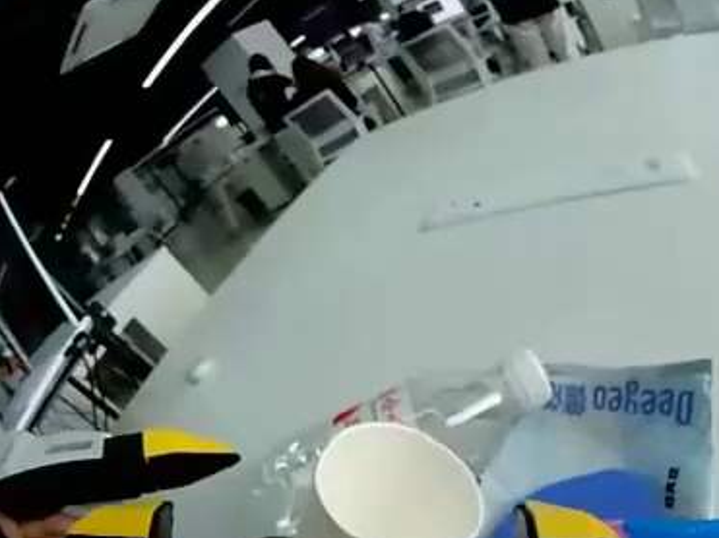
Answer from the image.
[request] Tell me the distance from the viewpoint to the surface at (561, 434).
[reply] approximately 7.0 inches
[request] For the log: distance between the surface at (510, 260) and the cup seen at (382, 513)? It may not be in the frame, in which case answer 'None'.
[reply] approximately 10.0 inches
[request] Depth ordering question: the surface at (233, 115) in front of the surface at (411, 484) relative to the camera? (yes/no)
[reply] no
